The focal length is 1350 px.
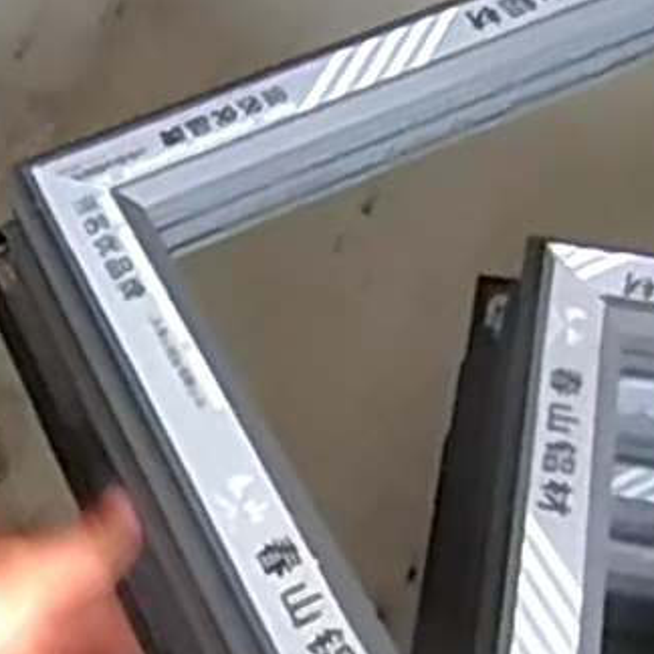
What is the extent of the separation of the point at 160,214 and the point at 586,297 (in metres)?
0.20

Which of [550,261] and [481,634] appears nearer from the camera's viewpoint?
[481,634]

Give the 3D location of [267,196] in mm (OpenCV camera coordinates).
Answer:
(-28, -60, 624)

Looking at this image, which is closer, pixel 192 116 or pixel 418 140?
pixel 192 116

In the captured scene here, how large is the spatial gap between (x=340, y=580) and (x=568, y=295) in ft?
0.69

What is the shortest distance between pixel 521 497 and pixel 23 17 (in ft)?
2.96

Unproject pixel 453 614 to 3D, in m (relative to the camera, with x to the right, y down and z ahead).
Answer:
(0.053, 0.120, 0.582)

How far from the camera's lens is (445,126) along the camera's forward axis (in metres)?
0.66

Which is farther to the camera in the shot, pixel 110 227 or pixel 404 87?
pixel 404 87

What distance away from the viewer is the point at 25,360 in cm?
61.0

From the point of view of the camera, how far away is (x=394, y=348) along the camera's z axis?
1100mm

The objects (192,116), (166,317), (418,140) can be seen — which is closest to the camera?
(166,317)

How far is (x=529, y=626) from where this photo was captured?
1.761 ft

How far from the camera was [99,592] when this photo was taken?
20.80 inches

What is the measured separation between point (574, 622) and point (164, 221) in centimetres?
23.7

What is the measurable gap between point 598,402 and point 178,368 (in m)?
0.19

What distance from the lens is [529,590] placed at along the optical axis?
1.788ft

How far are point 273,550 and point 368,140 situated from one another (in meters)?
0.23

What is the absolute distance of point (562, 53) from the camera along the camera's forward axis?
2.151 ft

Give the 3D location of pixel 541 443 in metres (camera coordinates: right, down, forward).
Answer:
(0.092, 0.049, 0.584)

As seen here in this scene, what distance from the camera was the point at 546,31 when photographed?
25.04 inches

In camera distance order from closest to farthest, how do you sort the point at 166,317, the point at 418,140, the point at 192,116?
the point at 166,317 → the point at 192,116 → the point at 418,140

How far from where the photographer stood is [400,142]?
652mm
